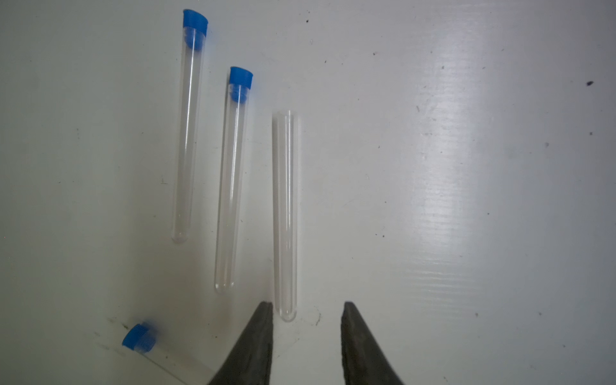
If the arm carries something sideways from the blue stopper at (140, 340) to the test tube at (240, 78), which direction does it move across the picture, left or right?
Right.

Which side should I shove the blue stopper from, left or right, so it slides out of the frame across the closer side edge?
Right.

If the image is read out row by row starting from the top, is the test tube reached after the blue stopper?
No.

